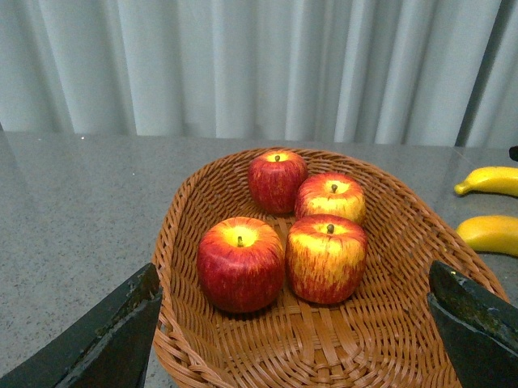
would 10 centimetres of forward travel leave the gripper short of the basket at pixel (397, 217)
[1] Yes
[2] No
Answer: [1]
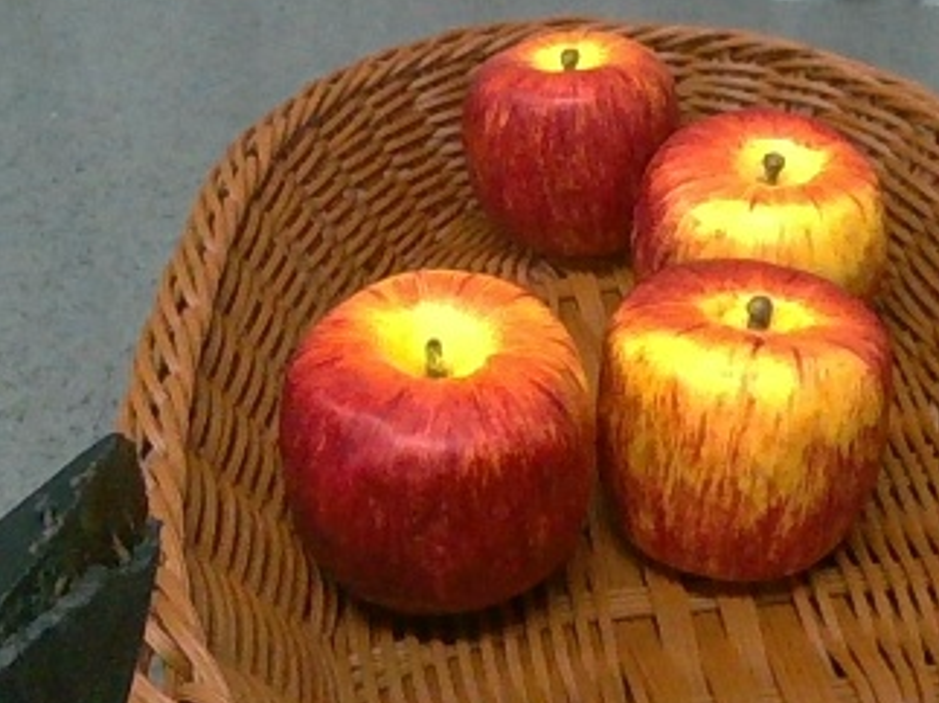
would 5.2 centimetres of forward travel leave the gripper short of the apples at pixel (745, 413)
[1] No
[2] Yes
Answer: [2]
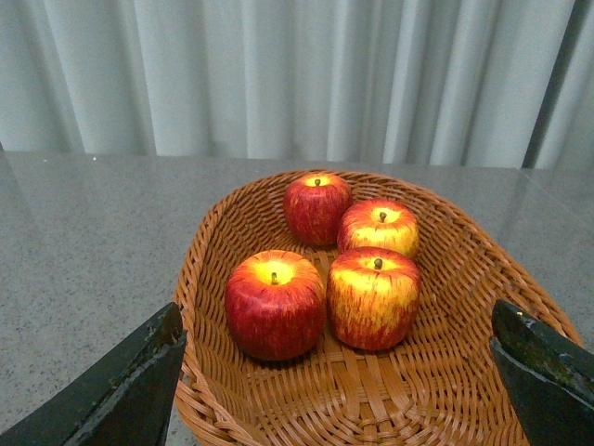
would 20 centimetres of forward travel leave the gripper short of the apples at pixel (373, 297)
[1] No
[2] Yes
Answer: [1]
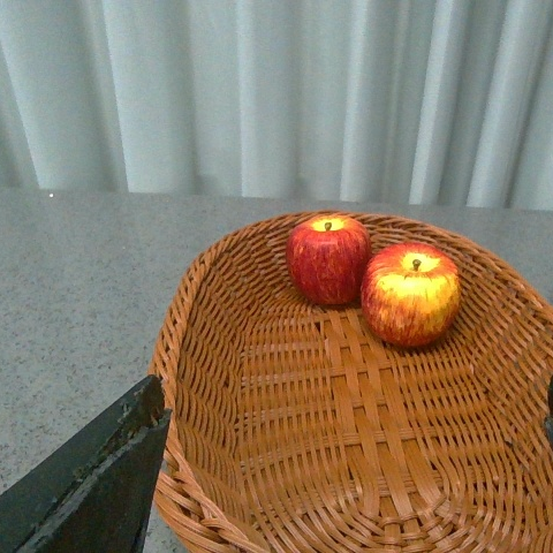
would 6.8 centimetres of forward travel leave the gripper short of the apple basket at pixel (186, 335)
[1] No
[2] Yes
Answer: [2]
